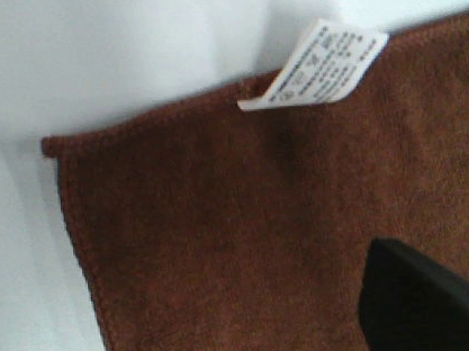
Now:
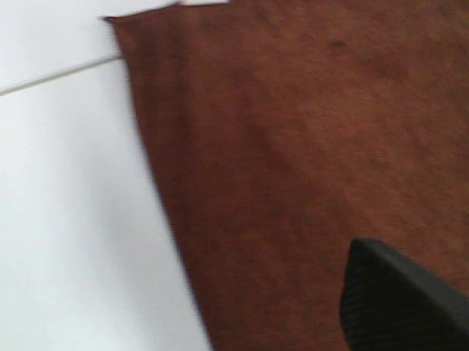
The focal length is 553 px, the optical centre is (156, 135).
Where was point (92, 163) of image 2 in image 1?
out of view
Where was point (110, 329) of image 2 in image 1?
out of view
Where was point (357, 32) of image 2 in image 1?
out of view
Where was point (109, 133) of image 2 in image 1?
out of view
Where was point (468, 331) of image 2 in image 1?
on the gripper
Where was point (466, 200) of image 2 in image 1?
out of view
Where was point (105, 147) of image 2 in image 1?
out of view
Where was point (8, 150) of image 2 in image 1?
out of view
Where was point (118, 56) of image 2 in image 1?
out of view
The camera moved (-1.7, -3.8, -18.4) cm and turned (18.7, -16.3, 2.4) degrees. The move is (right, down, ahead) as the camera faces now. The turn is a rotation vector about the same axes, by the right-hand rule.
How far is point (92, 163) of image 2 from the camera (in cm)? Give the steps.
Match in image 1: out of view, so can't triangulate
Depth ≈ 33.5 cm
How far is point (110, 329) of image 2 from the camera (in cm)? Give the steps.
Match in image 1: out of view, so can't triangulate
Depth ≈ 31.4 cm
